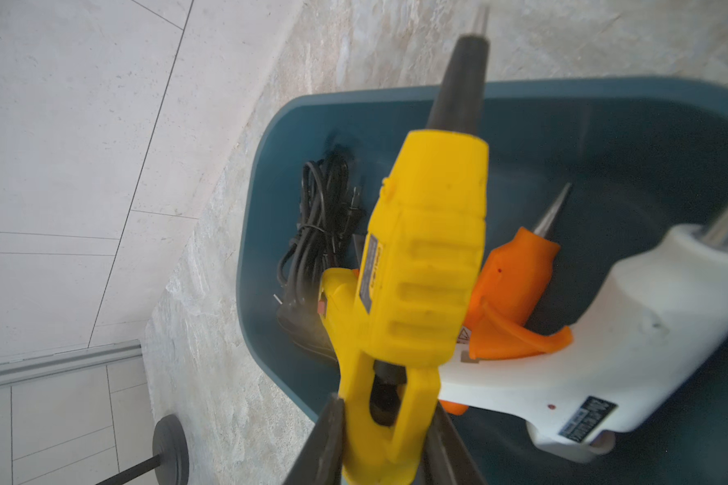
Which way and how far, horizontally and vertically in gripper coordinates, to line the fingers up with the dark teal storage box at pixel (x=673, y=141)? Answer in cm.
right 9.0 cm, up 7.9 cm
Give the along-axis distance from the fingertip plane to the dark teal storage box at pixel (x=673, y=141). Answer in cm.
~2.9 cm
